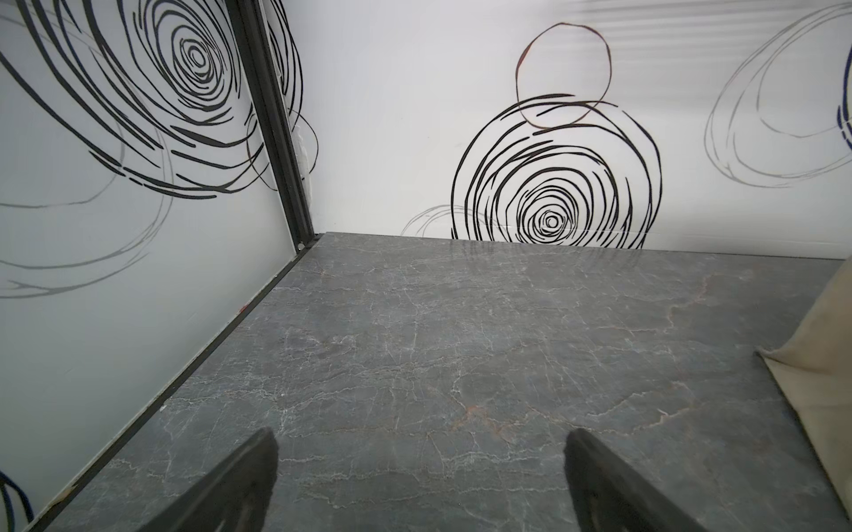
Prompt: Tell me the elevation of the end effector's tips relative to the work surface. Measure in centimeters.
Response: ~12.7 cm

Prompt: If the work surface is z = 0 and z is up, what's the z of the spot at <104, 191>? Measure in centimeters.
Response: ~14.1 cm

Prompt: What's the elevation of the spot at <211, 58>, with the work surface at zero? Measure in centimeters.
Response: ~23.8 cm

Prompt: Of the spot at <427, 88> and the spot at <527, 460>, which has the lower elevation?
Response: the spot at <527, 460>

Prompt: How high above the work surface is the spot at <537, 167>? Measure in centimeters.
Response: ~9.5 cm

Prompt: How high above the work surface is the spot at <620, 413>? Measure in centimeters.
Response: ~0.0 cm

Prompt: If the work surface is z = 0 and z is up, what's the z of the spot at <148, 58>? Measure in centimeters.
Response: ~23.7 cm

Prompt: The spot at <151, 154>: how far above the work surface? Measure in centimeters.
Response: ~15.8 cm

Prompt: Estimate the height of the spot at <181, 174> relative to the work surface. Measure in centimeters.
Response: ~13.3 cm

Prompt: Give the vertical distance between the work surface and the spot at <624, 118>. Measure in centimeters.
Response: ~16.0 cm

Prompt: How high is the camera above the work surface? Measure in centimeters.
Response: ~22.1 cm

